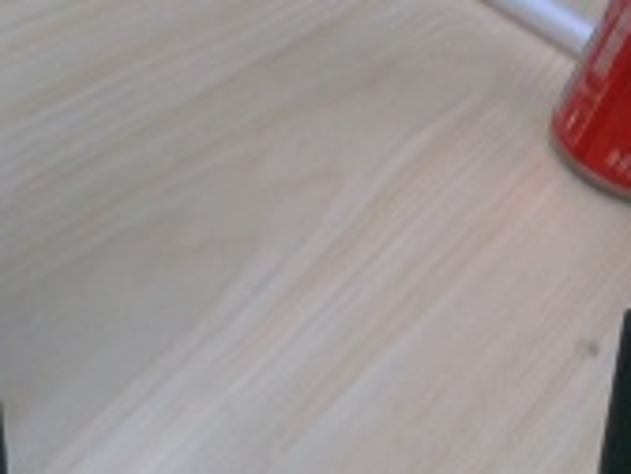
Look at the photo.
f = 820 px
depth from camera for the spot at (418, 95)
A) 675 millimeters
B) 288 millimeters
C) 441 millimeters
B
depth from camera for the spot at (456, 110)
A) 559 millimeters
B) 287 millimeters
B
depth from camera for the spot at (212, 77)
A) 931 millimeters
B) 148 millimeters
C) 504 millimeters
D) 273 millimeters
D
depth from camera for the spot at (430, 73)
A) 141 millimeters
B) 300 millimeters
B
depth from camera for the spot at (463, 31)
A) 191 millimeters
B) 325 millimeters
B
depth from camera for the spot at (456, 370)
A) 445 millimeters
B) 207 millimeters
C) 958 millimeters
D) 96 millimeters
B
